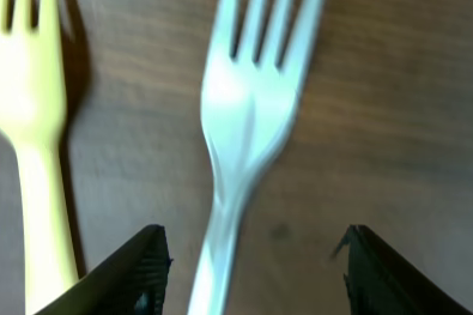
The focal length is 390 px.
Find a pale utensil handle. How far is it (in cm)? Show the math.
Location: (50, 262)
Opposite edges: (24, 231), (69, 229)
Span in the image = sqrt((69 - 24)^2 + (231 - 229)^2) = 45 px
True span ≈ 1.5 cm
Depth = focal length * true span / span in the image = 390 * 1.5 / 45 = 13.0 cm
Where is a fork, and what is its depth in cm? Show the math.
Location: (253, 82)
Opposite edges: (203, 127), (284, 144)
Span in the image = sqrt((284 - 203)^2 + (144 - 127)^2) = 83 px
True span ≈ 2.5 cm
Depth = focal length * true span / span in the image = 390 * 2.5 / 83 = 11.7 cm
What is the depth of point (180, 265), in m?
0.130
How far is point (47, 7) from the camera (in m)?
0.100
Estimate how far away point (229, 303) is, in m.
0.135
